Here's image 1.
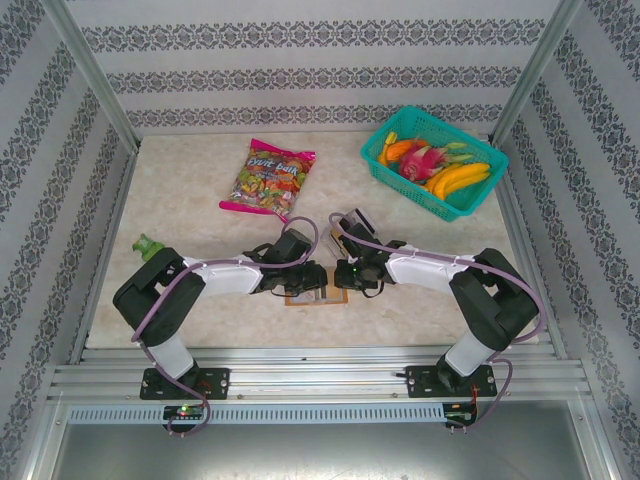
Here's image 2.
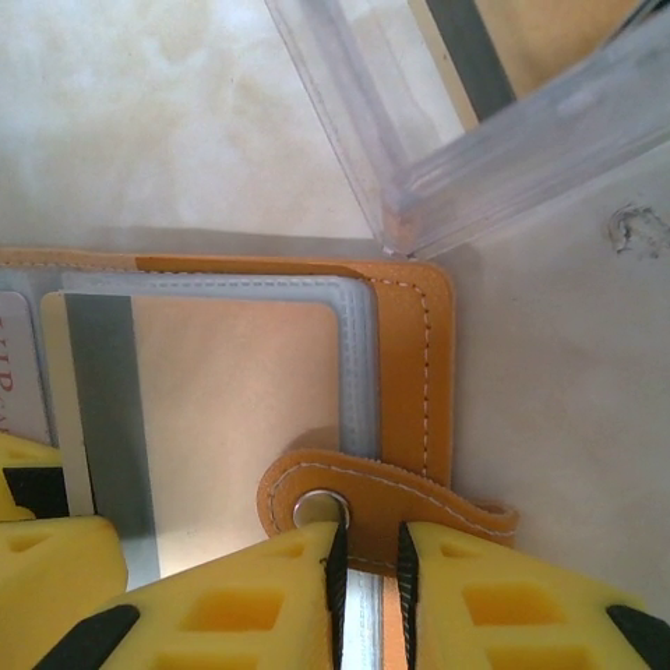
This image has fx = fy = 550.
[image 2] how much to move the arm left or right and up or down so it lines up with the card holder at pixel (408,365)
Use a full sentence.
In the wrist camera view, aligning the jaws with the card holder at pixel (408,365) takes a move of 0.5cm to the right and 3.2cm up.

